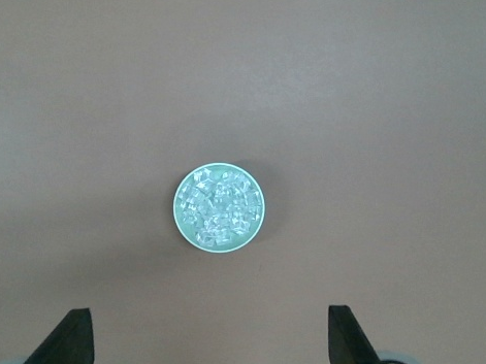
For the green bowl at x=238, y=238, is its width over 0.07m? Answer: Yes
